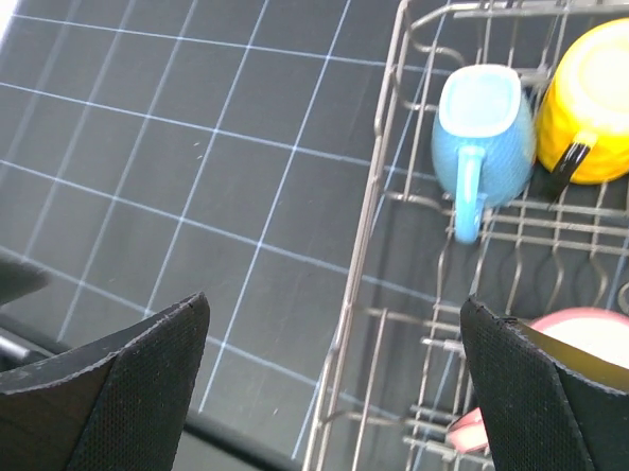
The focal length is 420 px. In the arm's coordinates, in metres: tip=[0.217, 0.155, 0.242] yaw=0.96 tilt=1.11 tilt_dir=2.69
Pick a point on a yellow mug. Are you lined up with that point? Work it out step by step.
Yellow mug: pixel (609, 106)
Where the gripper would land, going straight down: (418, 328)
Gap right in the picture ≈ 0.138 m
Gap up in the picture ≈ 0.133 m
Picture right, in the arm's axes = (cos(yaw), sin(yaw)) = (cos(0.96), sin(0.96)) = (0.574, 0.819)
Picture up, in the arm's axes = (-sin(yaw), cos(yaw)) = (-0.819, 0.574)
Move = gap right * picture right + gap up * picture up = 0.138 * (0.574, 0.819) + 0.133 * (-0.819, 0.574) = (-0.030, 0.189) m
New position = tip + move = (0.217, 0.155) + (-0.030, 0.189) = (0.187, 0.344) m
Length of the move = sqrt((-0.030)^2 + 0.189^2) = 0.191 m
Lined up (within 0.02 m)? 0.191 >= 0.02, so no
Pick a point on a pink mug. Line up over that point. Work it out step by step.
Pink mug: pixel (607, 334)
Where the gripper would land, going straight down: (418, 328)
Gap right in the picture ≈ 0.114 m
Gap up in the picture ≈ -0.008 m
Picture right, in the arm's axes = (cos(yaw), sin(yaw)) = (cos(0.96), sin(0.96)) = (0.574, 0.819)
Picture up, in the arm's axes = (-sin(yaw), cos(yaw)) = (-0.819, 0.574)
Move = gap right * picture right + gap up * picture up = 0.114 * (0.574, 0.819) + (-0.008) * (-0.819, 0.574) = (0.072, 0.089) m
New position = tip + move = (0.217, 0.155) + (0.072, 0.089) = (0.289, 0.244) m
Length of the move = sqrt(0.072^2 + 0.089^2) = 0.114 m
Lined up already (within 0.02 m)? 0.114 >= 0.02, so no
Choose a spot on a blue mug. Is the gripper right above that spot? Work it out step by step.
Blue mug: pixel (484, 129)
Where the gripper would land, going straight down: (418, 328)
Gap right in the picture ≈ 0.061 m
Gap up in the picture ≈ 0.119 m
Picture right, in the arm's axes = (cos(yaw), sin(yaw)) = (cos(0.96), sin(0.96)) = (0.574, 0.819)
Picture up, in the arm's axes = (-sin(yaw), cos(yaw)) = (-0.819, 0.574)
Move = gap right * picture right + gap up * picture up = 0.061 * (0.574, 0.819) + 0.119 * (-0.819, 0.574) = (-0.062, 0.118) m
New position = tip + move = (0.217, 0.155) + (-0.062, 0.118) = (0.155, 0.273) m
Length of the move = sqrt((-0.062)^2 + 0.118^2) = 0.133 m
Lined up (within 0.02 m)? 0.133 >= 0.02, so no
